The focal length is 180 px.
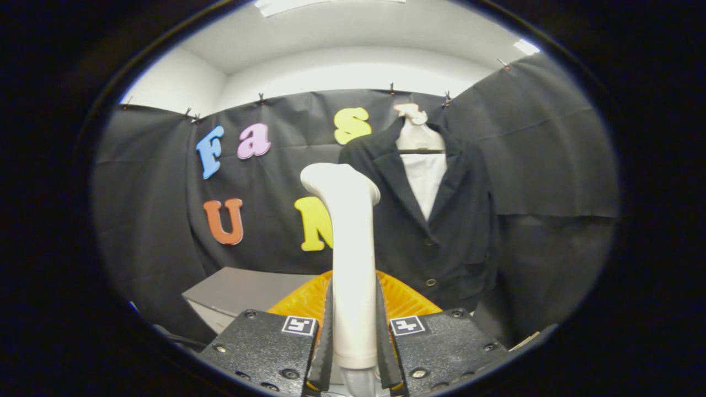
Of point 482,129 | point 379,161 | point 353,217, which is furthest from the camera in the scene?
point 482,129

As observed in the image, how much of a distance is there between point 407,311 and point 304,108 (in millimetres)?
1020

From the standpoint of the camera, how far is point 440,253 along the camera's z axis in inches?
14.81

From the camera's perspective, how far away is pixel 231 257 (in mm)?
796

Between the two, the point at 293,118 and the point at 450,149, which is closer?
the point at 450,149

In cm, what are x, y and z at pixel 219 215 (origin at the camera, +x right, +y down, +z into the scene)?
(-78.1, 8.7, 77.5)

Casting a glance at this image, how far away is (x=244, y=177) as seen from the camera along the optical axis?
783mm

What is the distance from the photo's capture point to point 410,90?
0.895m

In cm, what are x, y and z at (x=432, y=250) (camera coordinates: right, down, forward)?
(17.4, 13.0, 37.9)

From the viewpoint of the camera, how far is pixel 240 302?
1.122 feet

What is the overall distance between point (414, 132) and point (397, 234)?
1.007 ft

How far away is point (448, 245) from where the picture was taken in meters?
0.378

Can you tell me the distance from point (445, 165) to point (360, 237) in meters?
0.378

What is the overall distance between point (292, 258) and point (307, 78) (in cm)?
121.3

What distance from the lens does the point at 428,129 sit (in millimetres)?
433

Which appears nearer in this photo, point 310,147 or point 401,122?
point 401,122

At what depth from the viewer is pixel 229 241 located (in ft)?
2.592

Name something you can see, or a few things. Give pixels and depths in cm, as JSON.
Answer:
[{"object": "grey box", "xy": [242, 293], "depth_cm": 39.8}, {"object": "white mannequin form", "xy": [422, 165], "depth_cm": 40.3}, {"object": "garment steamer", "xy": [350, 259], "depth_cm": 11.0}, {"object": "dark jacket", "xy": [441, 231], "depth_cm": 38.3}, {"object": "ribbed orange tray", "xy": [405, 300], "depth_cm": 9.0}]
